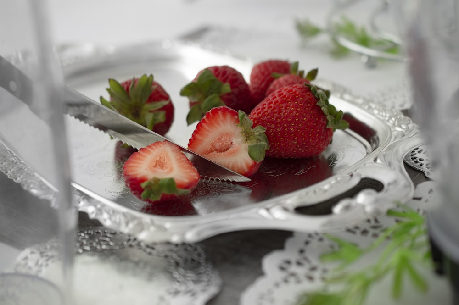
(1) Tell me if the strawberry at column 297, row 121 would slide into a 0.58 inches opening without touching the sides.
Solution: no
(2) Compared to 2.9 inches, is the halved strawberry at column 230, row 140 wider?
Solution: no
(3) Find the depth of the halved strawberry at column 230, row 140. Tell me briefly.
Solution: Depth: 15.3 inches.
(4) I'd like the distance from the camera to the strawberry at column 297, row 121. Tell me briefly.
Solution: The strawberry at column 297, row 121 sits about 15.4 inches away.
